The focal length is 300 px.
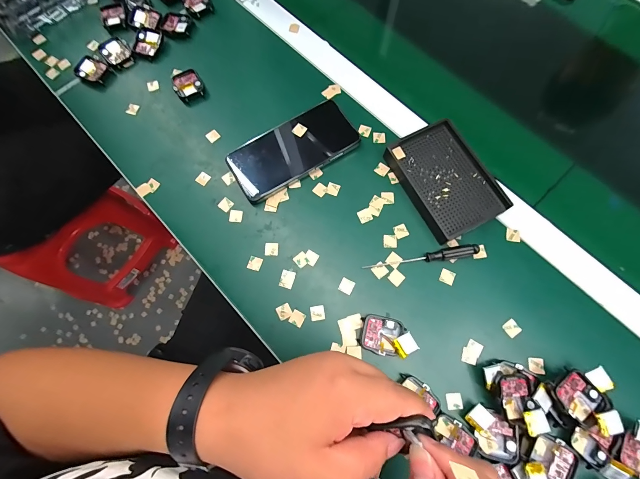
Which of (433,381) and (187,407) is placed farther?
(433,381)

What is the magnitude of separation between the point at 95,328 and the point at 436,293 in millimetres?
1184

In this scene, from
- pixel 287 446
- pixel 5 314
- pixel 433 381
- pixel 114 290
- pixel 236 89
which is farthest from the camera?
pixel 5 314

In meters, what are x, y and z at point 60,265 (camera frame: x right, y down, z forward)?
(-0.666, 0.066, 0.778)

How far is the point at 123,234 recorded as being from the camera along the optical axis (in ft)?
3.669

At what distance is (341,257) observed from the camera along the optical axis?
0.357 m

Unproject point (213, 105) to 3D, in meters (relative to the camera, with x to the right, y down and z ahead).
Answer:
(-0.150, -0.188, 0.426)

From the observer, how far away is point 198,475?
214mm

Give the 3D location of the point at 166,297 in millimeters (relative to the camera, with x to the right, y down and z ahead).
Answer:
(-550, 207, 1082)

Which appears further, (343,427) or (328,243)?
(328,243)

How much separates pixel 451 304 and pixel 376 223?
4.93 inches

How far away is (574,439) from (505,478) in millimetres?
81

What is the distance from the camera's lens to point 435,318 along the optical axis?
0.339 metres

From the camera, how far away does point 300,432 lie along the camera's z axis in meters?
0.175

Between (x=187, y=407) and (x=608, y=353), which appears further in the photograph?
(x=608, y=353)

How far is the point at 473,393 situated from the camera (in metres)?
0.314

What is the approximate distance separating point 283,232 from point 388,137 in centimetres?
18.8

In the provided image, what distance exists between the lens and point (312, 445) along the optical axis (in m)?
0.175

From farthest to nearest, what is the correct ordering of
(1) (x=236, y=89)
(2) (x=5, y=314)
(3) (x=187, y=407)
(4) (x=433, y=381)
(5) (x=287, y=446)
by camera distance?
(2) (x=5, y=314)
(1) (x=236, y=89)
(4) (x=433, y=381)
(3) (x=187, y=407)
(5) (x=287, y=446)

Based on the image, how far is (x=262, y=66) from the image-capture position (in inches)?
18.21

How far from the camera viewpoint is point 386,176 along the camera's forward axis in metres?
0.386

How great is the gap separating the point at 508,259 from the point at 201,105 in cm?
44.6

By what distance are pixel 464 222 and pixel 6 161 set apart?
75.8 cm
